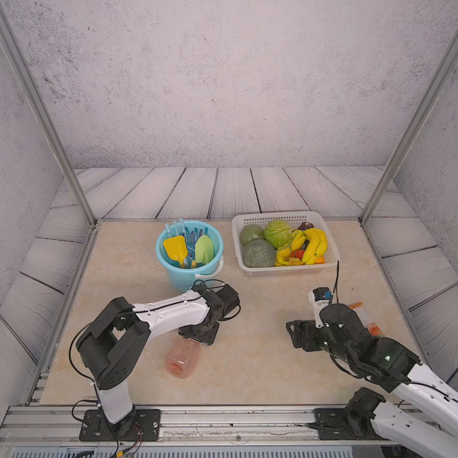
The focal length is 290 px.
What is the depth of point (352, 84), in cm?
86.7
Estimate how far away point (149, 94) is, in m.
0.89
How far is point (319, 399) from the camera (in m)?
0.79
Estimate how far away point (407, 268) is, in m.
1.02
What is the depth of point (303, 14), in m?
0.74
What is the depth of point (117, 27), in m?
0.76
